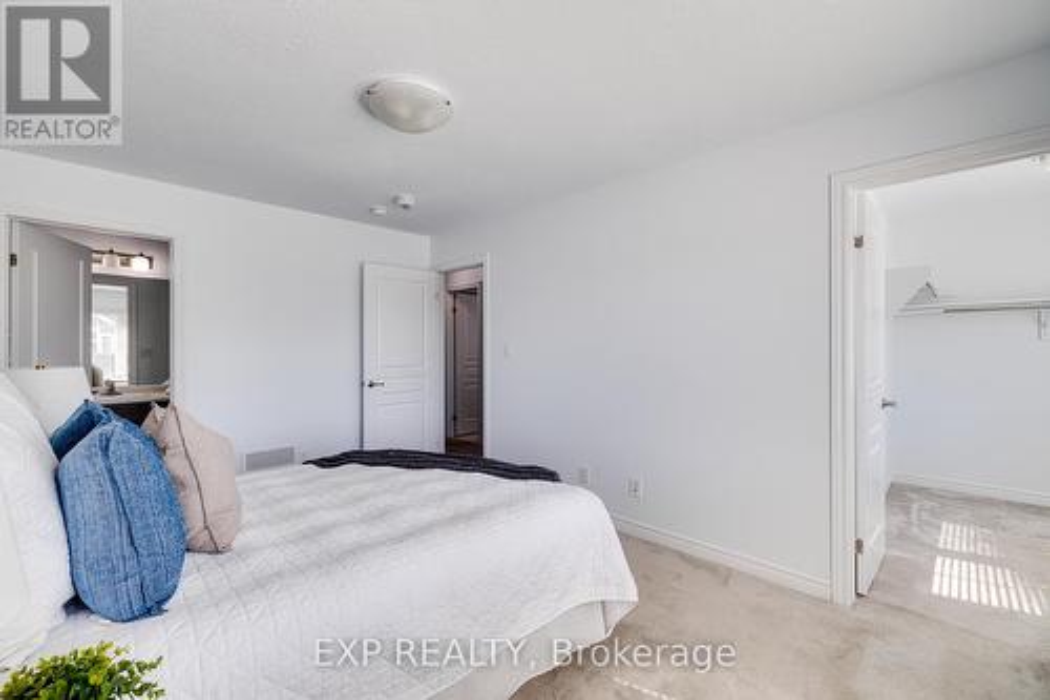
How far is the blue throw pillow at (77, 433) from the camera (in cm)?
135.6
